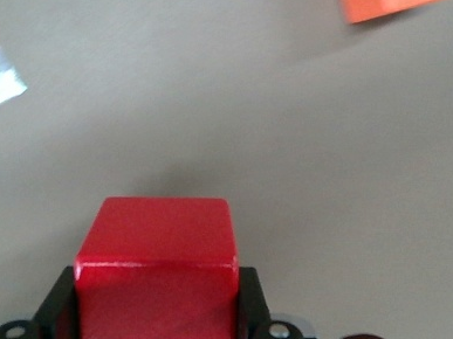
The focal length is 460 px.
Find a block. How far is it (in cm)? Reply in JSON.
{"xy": [156, 263], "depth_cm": 13.6}
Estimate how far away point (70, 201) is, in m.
0.277
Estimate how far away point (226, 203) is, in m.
0.174
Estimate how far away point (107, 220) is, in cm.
16.2
